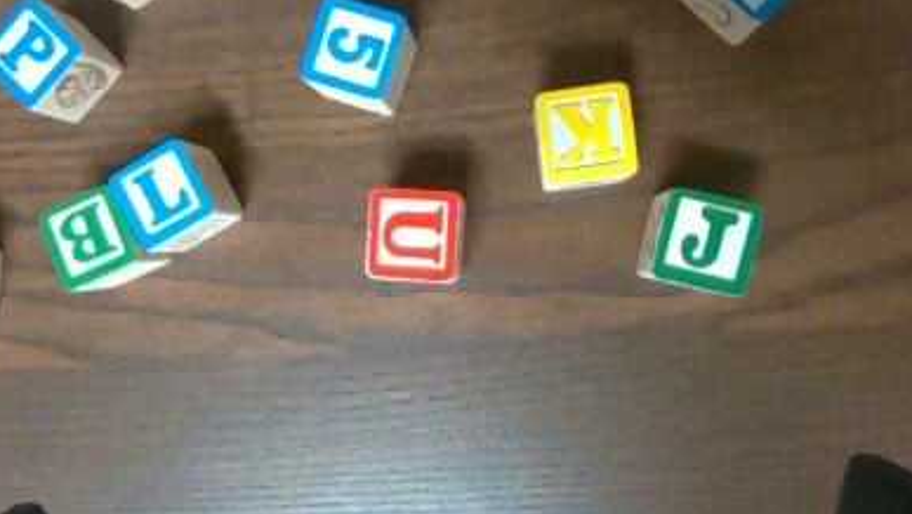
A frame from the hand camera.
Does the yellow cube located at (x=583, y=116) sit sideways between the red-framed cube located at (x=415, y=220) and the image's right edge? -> yes
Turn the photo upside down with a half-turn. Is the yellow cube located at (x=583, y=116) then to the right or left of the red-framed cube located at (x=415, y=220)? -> left
